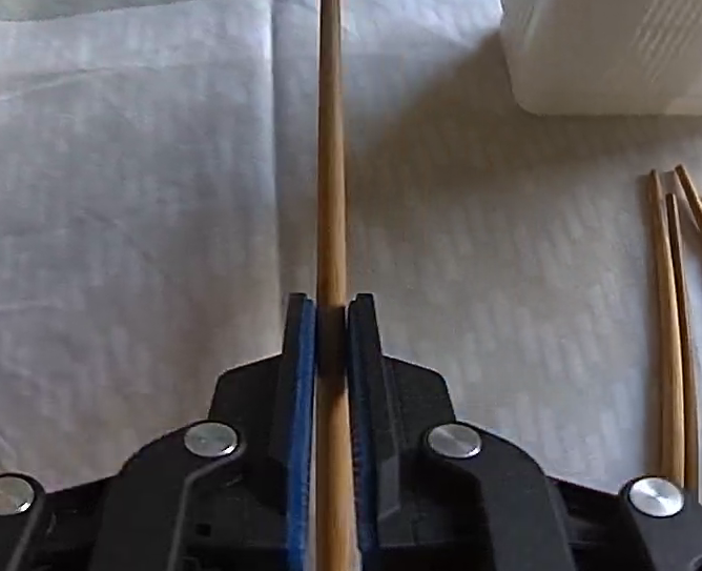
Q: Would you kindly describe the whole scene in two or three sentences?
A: A black gripper with blue-lined jaws is positioned around a slender wooden stick, above a pale, patterned covering. More wooden sticks lie at the right edge, and part of a whitish, translucent-looking container is visible in the top right corner.
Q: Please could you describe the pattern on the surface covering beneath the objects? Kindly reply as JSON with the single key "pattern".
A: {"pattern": "faint, repeating short pale dashes"}
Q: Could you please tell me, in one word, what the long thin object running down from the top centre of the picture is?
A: Chopstick
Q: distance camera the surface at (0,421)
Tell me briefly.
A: 18.6 cm or so.
